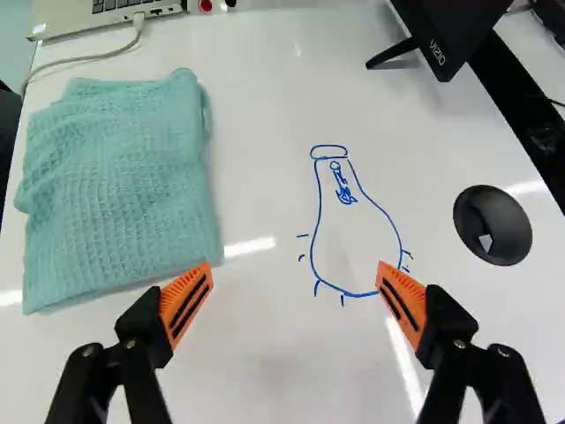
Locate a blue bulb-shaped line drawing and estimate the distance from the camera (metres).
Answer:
[320, 208], 0.223 metres

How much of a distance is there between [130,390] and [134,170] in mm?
182

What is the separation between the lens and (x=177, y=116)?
0.737 feet

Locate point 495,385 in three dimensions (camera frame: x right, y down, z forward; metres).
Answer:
(0.092, 0.074, 0.091)

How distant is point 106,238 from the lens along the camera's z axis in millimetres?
183

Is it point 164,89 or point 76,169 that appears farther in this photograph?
point 164,89

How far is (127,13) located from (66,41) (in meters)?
0.09

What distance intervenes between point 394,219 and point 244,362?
0.20 metres

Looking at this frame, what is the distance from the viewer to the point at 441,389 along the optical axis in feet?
0.28

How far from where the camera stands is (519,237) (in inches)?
8.67

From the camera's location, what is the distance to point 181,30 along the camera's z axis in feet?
0.96

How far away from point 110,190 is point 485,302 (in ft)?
1.21

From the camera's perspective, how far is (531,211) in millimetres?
231

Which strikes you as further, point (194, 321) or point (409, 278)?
point (194, 321)

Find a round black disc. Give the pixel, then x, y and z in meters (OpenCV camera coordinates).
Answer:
[493,226], at (0.215, 0.007, 0.222)

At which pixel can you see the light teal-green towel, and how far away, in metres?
(118,186), 0.193 metres

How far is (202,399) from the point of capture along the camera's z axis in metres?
0.17

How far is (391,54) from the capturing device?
269 millimetres

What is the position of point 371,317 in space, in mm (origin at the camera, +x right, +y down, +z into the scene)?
(73, 89, 193)

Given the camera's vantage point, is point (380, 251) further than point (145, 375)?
Yes
